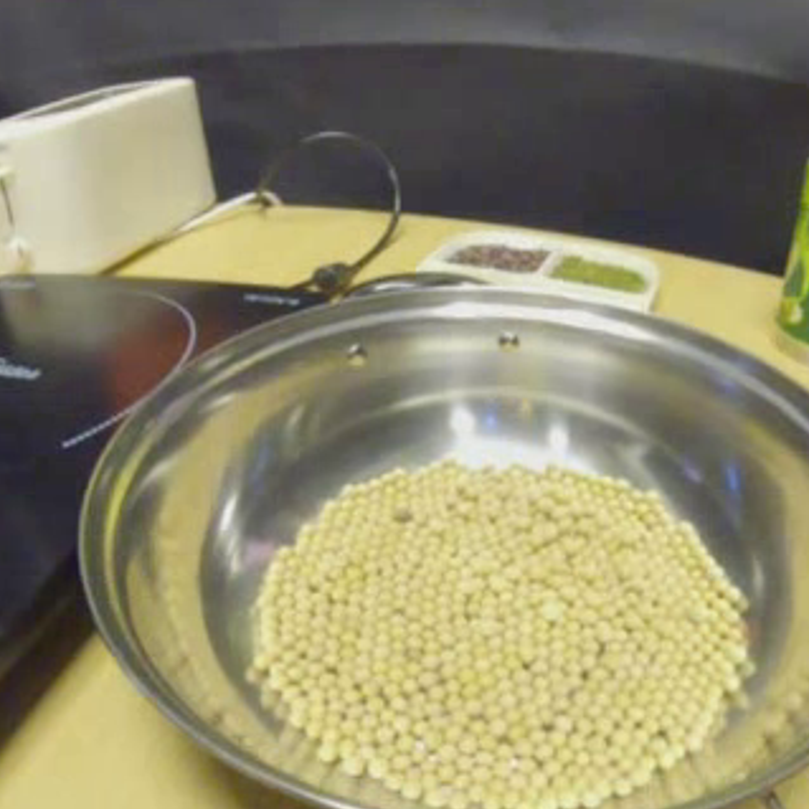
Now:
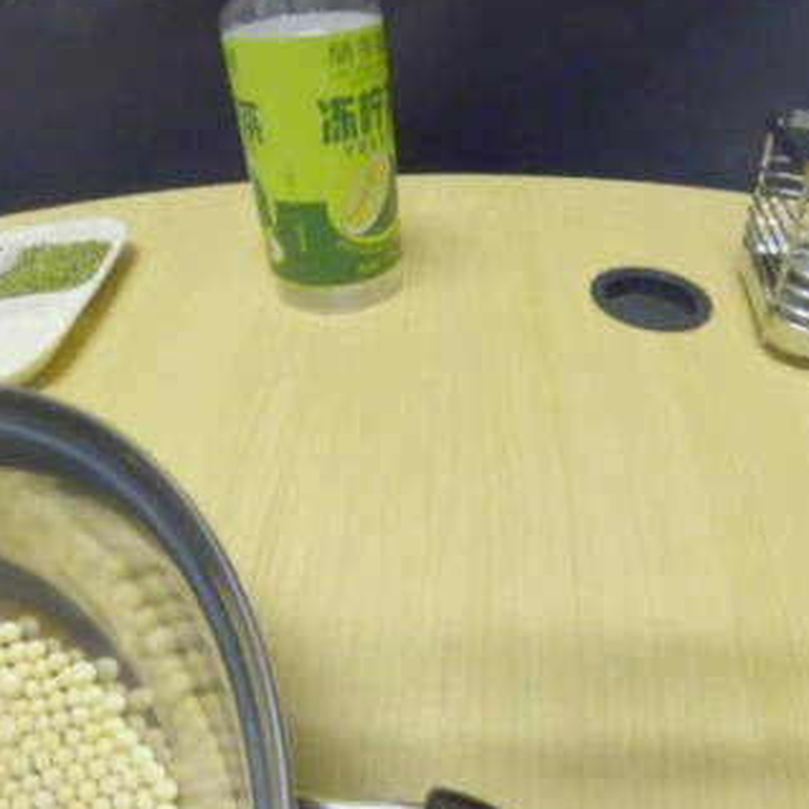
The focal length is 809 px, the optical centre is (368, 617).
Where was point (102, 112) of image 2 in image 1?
[601, 172]
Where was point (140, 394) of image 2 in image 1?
hidden
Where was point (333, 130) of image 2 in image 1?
out of view
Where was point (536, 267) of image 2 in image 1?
out of view
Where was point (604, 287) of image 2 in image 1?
out of view
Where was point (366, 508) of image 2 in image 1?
out of view
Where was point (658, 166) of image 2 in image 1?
out of view
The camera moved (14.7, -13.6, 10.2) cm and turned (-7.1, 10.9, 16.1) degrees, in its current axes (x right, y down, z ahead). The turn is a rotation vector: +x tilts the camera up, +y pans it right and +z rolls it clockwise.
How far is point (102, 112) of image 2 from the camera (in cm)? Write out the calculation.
Same point in image 1: (601, 172)
Lens distortion: too large to triangulate
Depth by eye: about 45.5 cm
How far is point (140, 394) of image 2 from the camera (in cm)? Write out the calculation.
Same point in image 1: hidden, so can't triangulate
Depth by eye: about 31.8 cm
